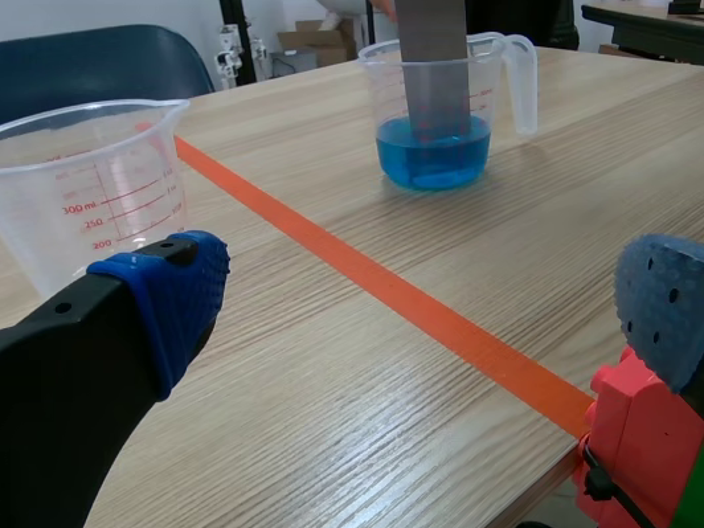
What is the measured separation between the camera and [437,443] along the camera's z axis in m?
0.177

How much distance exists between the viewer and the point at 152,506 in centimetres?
16.8

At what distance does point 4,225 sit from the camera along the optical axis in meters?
0.217

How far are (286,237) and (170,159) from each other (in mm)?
90

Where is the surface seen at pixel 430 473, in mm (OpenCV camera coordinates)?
(26, 68, 167)

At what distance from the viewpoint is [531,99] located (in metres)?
0.404

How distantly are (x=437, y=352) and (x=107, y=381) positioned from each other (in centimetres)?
15.2

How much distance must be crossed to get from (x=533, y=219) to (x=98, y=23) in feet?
6.741

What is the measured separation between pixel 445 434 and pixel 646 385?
2.74 inches

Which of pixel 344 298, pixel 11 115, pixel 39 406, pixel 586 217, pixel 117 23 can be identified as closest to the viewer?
pixel 39 406

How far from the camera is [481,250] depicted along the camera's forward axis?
0.281 m

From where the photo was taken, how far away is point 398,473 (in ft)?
0.553

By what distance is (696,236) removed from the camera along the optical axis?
0.272 metres

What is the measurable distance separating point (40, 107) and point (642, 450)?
2.567 feet

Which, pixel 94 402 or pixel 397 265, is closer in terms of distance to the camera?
pixel 94 402

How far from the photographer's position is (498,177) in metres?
0.361

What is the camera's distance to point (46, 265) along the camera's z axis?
0.231 meters

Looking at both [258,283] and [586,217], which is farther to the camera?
[586,217]

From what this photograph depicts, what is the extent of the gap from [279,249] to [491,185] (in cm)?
15.1

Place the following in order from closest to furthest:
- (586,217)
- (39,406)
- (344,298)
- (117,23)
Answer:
(39,406)
(344,298)
(586,217)
(117,23)

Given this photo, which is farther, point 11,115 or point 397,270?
point 11,115

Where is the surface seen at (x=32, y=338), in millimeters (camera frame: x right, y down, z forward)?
(-43, 10, 71)

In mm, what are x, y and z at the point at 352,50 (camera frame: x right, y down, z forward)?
(5, -983, 2392)
